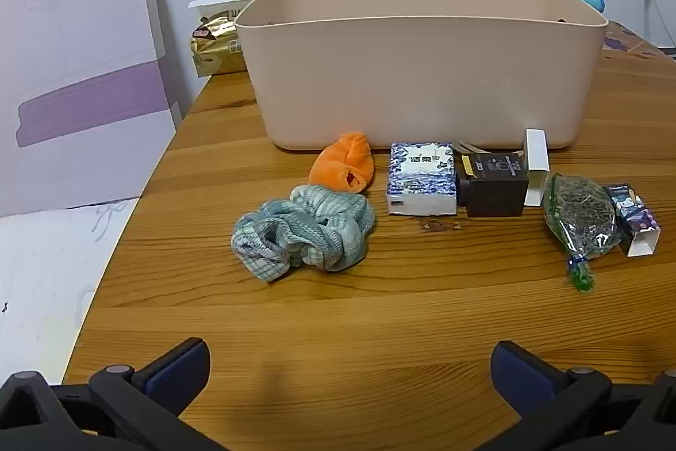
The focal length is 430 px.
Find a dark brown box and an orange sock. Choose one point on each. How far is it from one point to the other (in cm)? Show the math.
Dark brown box: at (493, 183), depth ≈ 27.0 cm
Orange sock: at (342, 163), depth ≈ 30.7 cm
Offset in the image plane ≈ 10.1 cm
Depth offset = 30.7 - 27.0 = 3.7 cm
Distance = sqrt(offset in the image plane^2 + depth offset^2) = sqrt(10.1^2 + 3.7^2) = 10.8 cm
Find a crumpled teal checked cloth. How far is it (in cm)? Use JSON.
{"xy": [302, 234], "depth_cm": 23.5}
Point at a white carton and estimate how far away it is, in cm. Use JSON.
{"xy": [536, 167], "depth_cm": 27.4}
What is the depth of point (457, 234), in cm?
28.0
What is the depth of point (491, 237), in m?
0.275
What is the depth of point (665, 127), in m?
0.367
